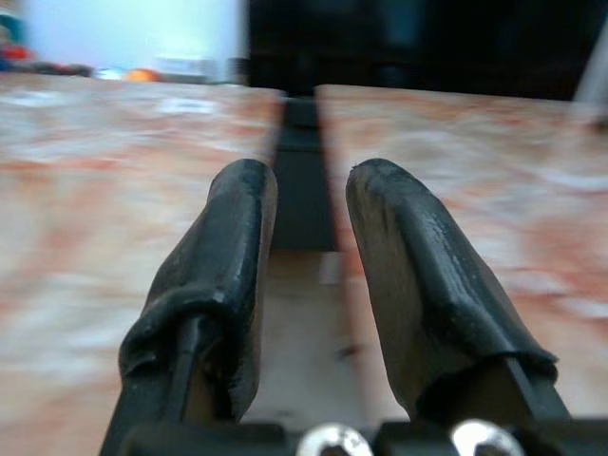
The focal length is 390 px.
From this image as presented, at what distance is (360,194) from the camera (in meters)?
0.09

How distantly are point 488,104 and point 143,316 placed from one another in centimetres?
101.6

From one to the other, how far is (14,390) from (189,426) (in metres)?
0.20

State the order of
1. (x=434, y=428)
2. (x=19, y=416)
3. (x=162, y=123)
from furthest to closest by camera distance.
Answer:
(x=162, y=123) > (x=19, y=416) > (x=434, y=428)

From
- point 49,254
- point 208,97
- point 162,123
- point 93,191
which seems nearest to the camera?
point 49,254

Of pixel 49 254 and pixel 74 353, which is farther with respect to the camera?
pixel 49 254

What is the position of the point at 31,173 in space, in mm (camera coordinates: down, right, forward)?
(-57, -309, 433)

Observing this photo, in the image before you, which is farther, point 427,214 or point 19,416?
point 19,416

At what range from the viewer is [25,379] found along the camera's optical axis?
19.9 centimetres

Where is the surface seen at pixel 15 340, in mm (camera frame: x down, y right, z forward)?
(68, -167, 221)

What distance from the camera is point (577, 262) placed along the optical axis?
1.000 feet

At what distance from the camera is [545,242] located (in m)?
0.33

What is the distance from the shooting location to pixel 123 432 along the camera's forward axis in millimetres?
57

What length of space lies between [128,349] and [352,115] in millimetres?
751

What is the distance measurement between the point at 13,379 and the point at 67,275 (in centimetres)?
9.1

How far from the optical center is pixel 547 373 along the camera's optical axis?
65 mm

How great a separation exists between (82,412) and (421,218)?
0.645 ft

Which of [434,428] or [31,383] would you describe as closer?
[434,428]

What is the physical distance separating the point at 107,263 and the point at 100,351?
91mm

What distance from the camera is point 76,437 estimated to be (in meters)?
0.17

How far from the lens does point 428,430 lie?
5.2 cm

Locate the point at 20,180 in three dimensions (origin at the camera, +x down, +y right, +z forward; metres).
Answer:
(-0.047, -0.310, 0.417)

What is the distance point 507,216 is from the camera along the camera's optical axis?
368mm
